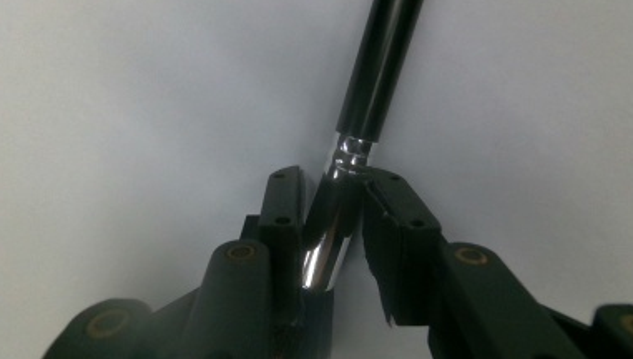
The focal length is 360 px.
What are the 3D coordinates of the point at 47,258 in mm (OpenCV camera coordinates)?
(-102, 30, 132)

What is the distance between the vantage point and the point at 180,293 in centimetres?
12.8

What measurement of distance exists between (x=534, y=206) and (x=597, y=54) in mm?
41

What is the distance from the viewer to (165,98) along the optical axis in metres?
0.109

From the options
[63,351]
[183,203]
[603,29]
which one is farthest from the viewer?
[183,203]

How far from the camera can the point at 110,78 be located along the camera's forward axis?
11.0cm

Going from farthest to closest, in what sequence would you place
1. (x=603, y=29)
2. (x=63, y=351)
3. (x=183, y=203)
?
(x=183, y=203)
(x=603, y=29)
(x=63, y=351)

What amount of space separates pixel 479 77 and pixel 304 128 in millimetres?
49

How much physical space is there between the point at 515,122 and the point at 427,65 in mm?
28

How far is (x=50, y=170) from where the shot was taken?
0.399 ft

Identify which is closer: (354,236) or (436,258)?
(436,258)

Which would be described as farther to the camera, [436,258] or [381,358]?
[381,358]

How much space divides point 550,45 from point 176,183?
113mm

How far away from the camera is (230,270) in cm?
6.2

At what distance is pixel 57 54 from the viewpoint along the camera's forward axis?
11.0cm

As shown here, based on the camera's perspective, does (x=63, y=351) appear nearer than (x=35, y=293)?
Yes

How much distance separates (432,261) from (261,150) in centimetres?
6.0

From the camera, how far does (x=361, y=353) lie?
124mm

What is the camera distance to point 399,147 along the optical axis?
104 millimetres

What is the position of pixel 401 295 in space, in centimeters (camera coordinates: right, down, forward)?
(1.7, 2.3, 7.3)

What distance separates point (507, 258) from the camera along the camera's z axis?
108 millimetres

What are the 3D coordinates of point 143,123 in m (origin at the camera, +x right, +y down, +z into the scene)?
(-0.055, -0.018, 0.112)

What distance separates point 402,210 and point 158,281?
0.316 ft
